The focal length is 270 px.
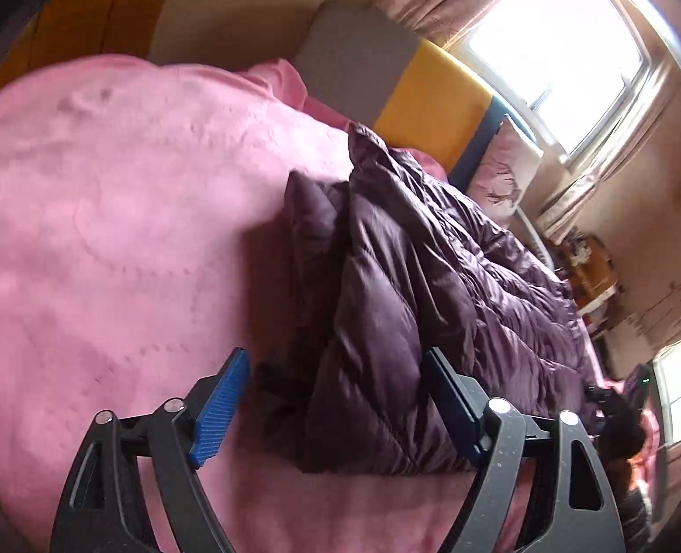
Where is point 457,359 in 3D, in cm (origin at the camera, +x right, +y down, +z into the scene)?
(5.4, 3.8, 11.1)

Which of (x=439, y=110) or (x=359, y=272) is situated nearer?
(x=359, y=272)

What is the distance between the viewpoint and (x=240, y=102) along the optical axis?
29.5cm

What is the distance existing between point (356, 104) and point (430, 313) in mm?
933

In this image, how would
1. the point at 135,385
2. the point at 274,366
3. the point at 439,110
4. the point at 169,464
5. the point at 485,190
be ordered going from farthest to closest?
the point at 485,190
the point at 439,110
the point at 274,366
the point at 135,385
the point at 169,464

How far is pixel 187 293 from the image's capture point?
12.5cm

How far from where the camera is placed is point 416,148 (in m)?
0.930

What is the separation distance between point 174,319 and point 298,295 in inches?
2.92

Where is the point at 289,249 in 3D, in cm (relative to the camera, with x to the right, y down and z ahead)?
(-3.5, -1.9, 18.0)

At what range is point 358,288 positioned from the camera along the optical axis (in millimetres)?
109

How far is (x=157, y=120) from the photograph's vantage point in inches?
7.86

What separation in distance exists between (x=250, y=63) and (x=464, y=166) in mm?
965

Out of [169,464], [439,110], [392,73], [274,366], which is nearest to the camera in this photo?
[169,464]

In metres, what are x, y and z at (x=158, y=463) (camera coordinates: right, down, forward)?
(-0.045, 0.046, 0.042)

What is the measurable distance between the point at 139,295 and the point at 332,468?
0.124 metres

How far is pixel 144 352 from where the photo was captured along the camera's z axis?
9.6 centimetres

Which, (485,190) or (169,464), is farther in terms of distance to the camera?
(485,190)

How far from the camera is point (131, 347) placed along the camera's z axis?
93 millimetres

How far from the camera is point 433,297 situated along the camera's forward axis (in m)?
0.124

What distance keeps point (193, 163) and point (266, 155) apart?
77mm

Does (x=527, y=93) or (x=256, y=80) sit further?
(x=527, y=93)

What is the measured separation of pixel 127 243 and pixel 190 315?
62 mm

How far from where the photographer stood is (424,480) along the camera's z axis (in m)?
0.116
